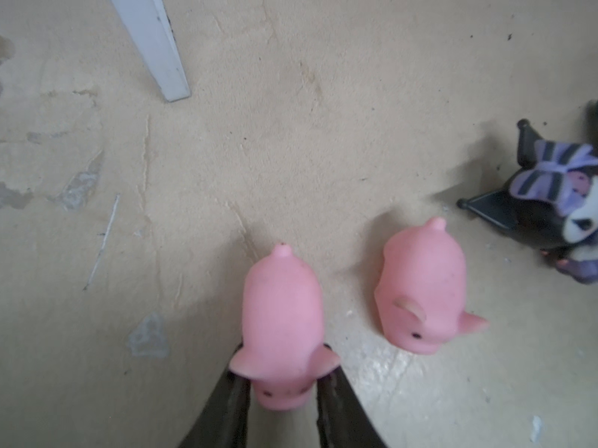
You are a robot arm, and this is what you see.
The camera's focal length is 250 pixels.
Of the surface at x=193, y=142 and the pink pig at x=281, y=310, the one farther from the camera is the surface at x=193, y=142.
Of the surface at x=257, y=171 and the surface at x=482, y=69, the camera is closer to the surface at x=257, y=171.
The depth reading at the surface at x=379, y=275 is 12 cm.
